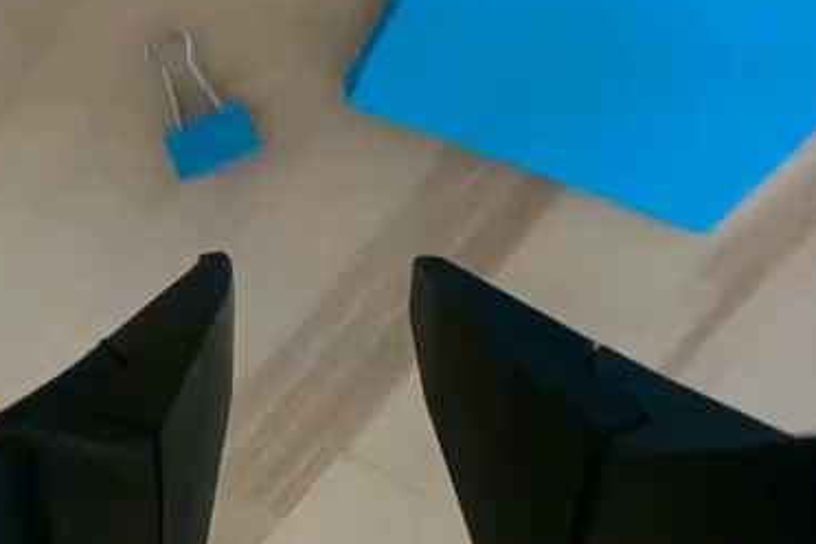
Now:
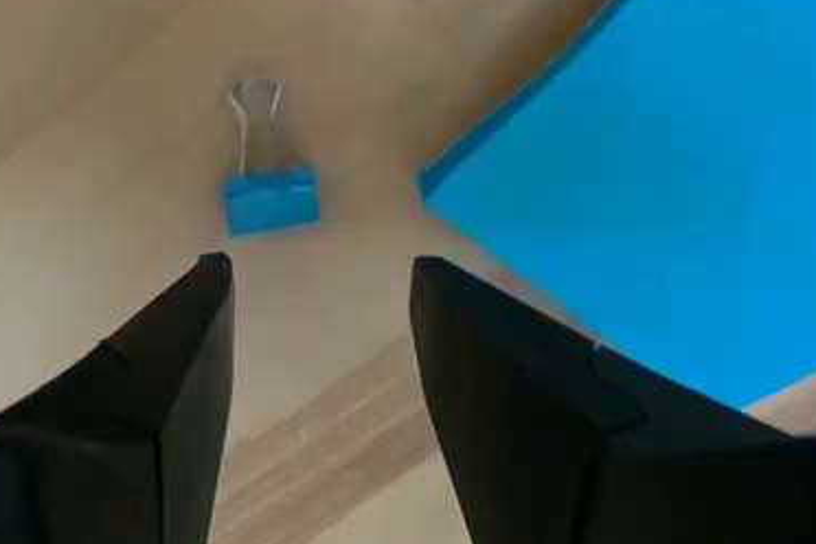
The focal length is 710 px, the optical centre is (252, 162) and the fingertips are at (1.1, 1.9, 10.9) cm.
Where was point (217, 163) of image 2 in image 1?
[153, 115]
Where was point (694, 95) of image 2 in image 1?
out of view
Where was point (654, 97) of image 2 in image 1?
out of view
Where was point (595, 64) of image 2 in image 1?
out of view
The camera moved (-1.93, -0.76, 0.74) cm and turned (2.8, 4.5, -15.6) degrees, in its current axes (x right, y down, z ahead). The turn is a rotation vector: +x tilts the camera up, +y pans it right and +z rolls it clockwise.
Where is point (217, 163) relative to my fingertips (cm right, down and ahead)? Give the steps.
Match in image 1: (153, 115)
Lens distortion: small
Without the rotation = (153, 115) rotated by (-2.8, -4.5, 15.6) degrees = (108, 116)
Parallax in x = 108 - 217 = -109 px
Pixels from centre = 108 - 252 = -144 px
Depth = (focal length * move right - pixels from centre * move ahead) / parallax = (710 * (-1.93) - (-144) * 0.74) / (-109) = (-1370.3 - (-106.56)) / (-109) = -1263.74 / (-109) = 11.6 cm
Right of the camera = (x - centre x) * depth / focal length = (217 - 252) * 11.6 / 710 = -0.6 cm
Down from the camera = (y - centre y) * depth / focal length = (163 - 162) * 11.6 / 710 = 0.0 cm
Offset = (right, down, depth) - fingertips = (-0.6, 0.0, 11.6) - (1.1, 1.9, 10.9) = (-1.7, -1.9, 0.7) cm
Between the fingers? maybe
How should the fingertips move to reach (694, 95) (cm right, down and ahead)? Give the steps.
Match in image 1: out of view, so can't triangulate
Depth by eye: about 10.8 cm
Right of the camera = (x - centre x) * depth / focal length = (694 - 252) * 10.8 / 710 = 6.7 cm
Down from the camera = (y - centre y) * depth / focal length = (95 - 162) * 10.8 / 710 = -1.0 cm
Offset = (right, down, depth) - fingertips = (6.7, -1.0, 10.8) - (1.1, 1.9, 10.9) = (5.6, -2.9, -0.1) cm
Between the fingers? no
